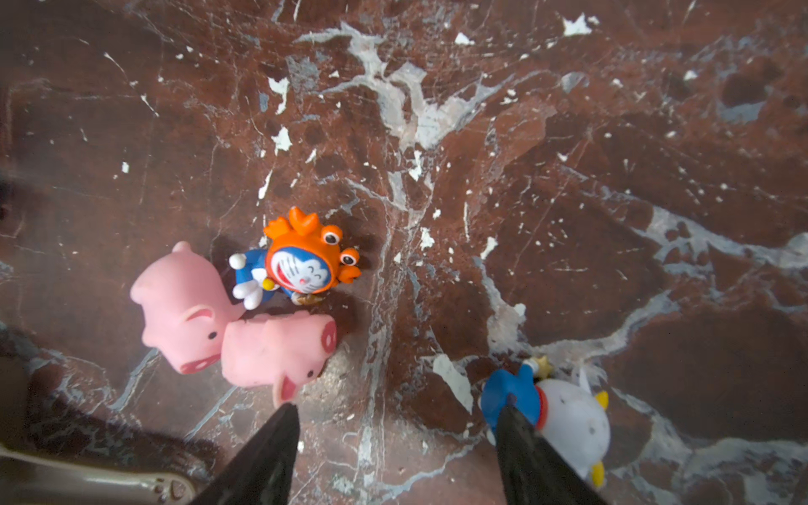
### Would it be wrong to say the white-headed figurine at 572,420 is in the left half of the picture?
yes

### Reading the camera's view from left to right, is the gripper reached before the white-headed figurine at 572,420?
yes

